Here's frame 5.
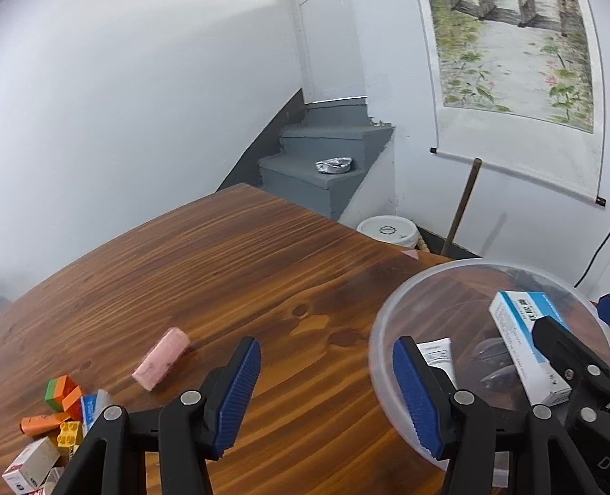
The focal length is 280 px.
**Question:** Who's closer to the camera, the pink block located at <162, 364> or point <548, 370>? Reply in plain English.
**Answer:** Between point <548, 370> and the pink block located at <162, 364>, the nearer to the camera turns out to be point <548, 370>.

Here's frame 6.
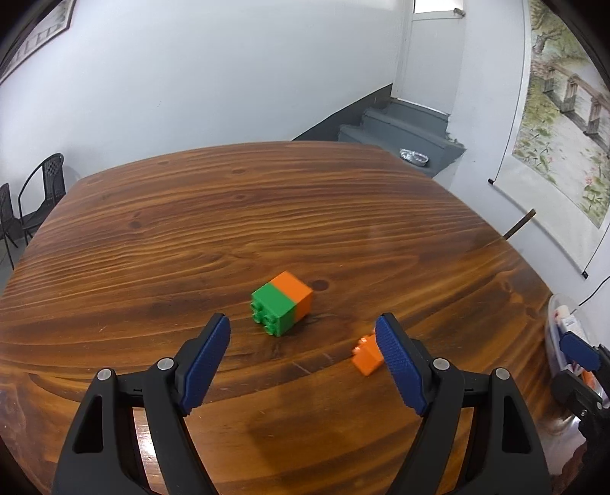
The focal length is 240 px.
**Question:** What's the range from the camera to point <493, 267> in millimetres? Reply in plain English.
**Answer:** Point <493, 267> has a depth from the camera of 283mm.

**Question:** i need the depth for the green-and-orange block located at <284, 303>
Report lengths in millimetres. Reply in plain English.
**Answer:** By my estimate, the green-and-orange block located at <284, 303> is 177mm from the camera.

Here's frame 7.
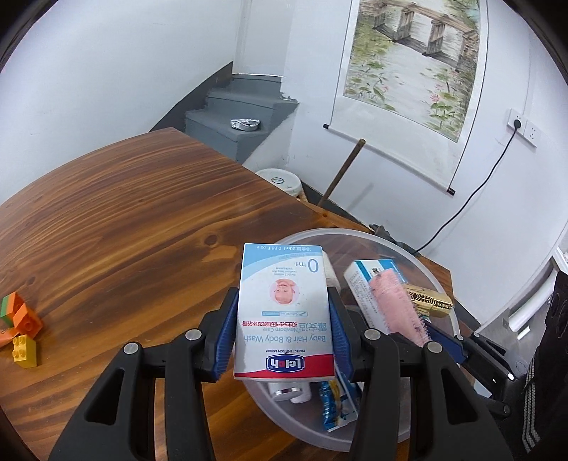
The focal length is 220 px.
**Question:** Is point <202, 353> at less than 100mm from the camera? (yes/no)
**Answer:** Yes.

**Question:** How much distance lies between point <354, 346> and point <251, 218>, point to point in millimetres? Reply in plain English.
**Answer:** The real-world distance between point <354, 346> and point <251, 218> is approximately 245mm.

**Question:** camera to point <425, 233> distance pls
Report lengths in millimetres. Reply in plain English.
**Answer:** From where the picture was taken, point <425, 233> is about 934mm away.

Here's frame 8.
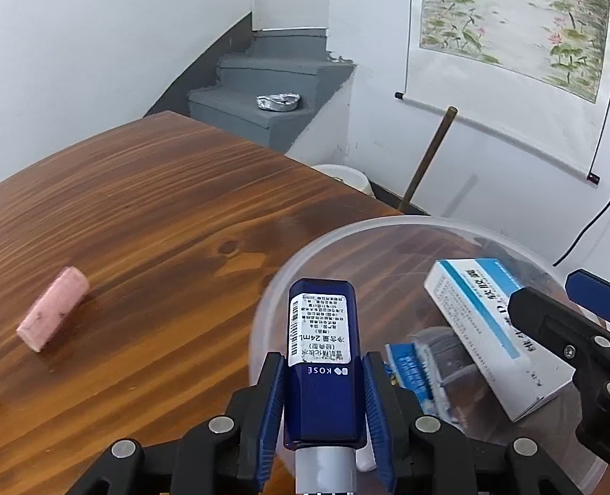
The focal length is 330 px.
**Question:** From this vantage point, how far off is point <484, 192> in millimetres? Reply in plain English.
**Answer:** The z-distance from the camera to point <484, 192> is 1035mm.

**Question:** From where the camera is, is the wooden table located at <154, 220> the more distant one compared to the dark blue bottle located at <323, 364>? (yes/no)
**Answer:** Yes.

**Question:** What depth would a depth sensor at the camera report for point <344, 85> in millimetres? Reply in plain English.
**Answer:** Point <344, 85> lies at roughly 1312mm from the camera.

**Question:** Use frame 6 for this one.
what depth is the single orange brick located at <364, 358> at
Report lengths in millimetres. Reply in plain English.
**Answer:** The single orange brick located at <364, 358> appears at a camera distance of 158mm.

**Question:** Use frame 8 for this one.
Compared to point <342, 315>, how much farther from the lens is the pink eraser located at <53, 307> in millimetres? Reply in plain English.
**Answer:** Relative to point <342, 315>, the pink eraser located at <53, 307> is further back by 65mm.

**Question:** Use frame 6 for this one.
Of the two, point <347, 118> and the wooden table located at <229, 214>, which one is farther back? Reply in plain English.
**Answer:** For point <347, 118> versus the wooden table located at <229, 214>, the deeper object is point <347, 118>.

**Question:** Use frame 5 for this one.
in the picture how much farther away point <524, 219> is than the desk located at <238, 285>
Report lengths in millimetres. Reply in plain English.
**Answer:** Depth-wise, point <524, 219> exceeds the desk located at <238, 285> by 493mm.

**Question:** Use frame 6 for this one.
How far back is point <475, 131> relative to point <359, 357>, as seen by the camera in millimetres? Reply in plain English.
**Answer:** From the camera, point <475, 131> is more distant than point <359, 357> by 807mm.

